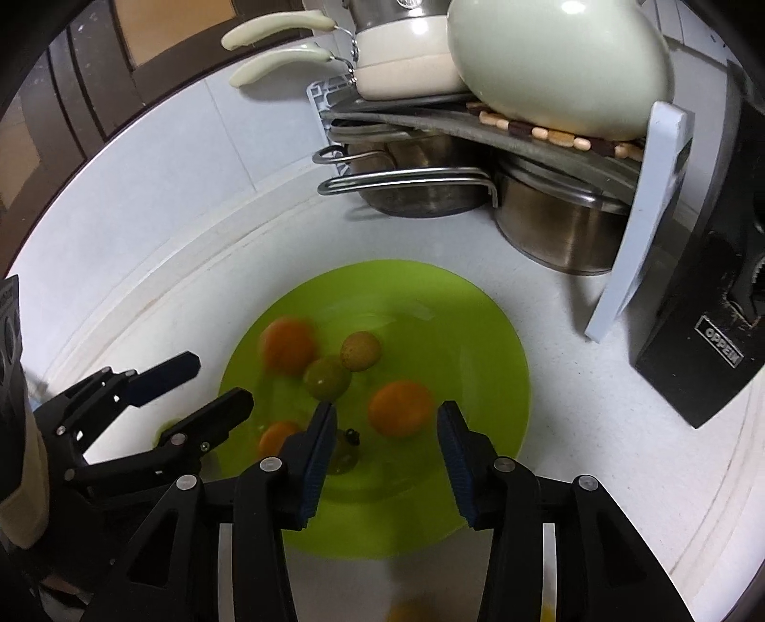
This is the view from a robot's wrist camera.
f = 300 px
The small dimpled mandarin at x=402, y=406 measures 38 millimetres across.
Of the two, the small dimpled mandarin at x=402, y=406 and the lime-green plate, the farther is the lime-green plate.
